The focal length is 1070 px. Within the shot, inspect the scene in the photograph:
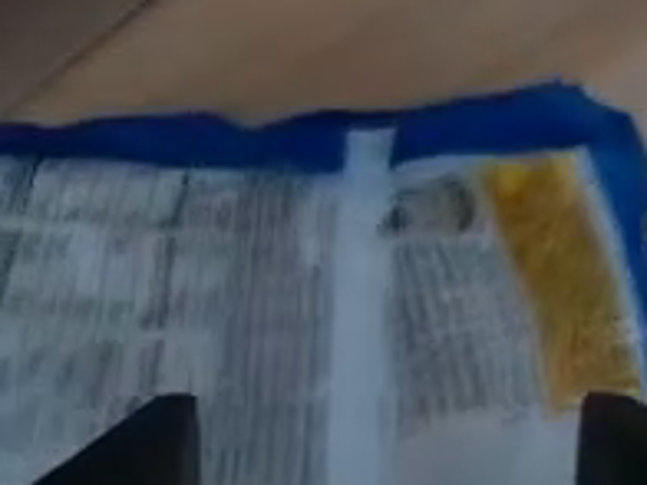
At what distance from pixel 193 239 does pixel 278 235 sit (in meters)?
0.012

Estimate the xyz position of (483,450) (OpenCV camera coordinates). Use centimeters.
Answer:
(2.1, 2.7, 13.8)

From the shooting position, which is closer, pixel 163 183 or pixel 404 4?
pixel 163 183

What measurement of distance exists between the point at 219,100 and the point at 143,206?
0.033 m

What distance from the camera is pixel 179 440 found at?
0.094 metres

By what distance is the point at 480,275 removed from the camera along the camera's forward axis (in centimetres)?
14.8

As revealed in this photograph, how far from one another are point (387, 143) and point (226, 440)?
0.050m

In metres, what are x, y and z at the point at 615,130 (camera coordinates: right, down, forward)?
(0.045, -0.017, 0.166)

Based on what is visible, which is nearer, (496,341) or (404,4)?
(496,341)

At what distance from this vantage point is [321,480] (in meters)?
0.134

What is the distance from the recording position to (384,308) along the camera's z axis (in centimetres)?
14.3

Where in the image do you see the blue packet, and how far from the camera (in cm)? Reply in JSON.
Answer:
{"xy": [282, 400], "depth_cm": 13.8}

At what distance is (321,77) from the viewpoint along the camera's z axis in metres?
0.178

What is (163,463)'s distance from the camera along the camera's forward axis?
0.087 metres

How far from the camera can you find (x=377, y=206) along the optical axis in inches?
5.92

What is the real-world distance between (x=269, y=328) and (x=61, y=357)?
0.028 m

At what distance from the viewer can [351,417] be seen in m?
0.137
